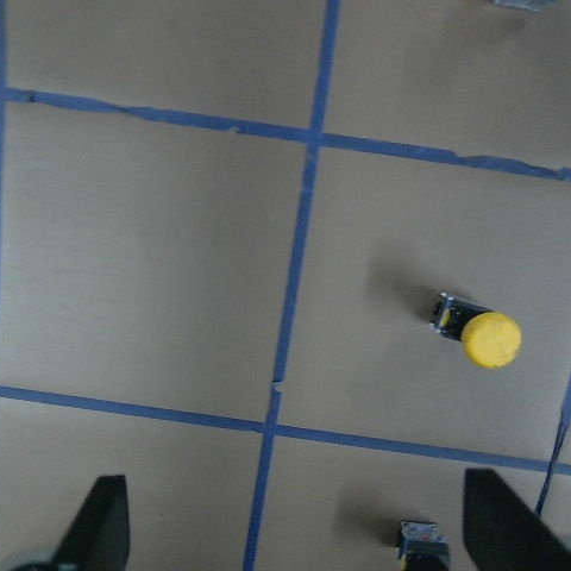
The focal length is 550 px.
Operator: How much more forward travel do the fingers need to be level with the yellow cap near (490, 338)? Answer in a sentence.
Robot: Projected onto the approach axis, the distance from the fingertips to the yellow cap near (490, 338) comes to 21.1 cm.
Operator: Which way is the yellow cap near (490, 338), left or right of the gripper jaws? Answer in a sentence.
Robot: The yellow cap near (490, 338) lies to the gripper's right.
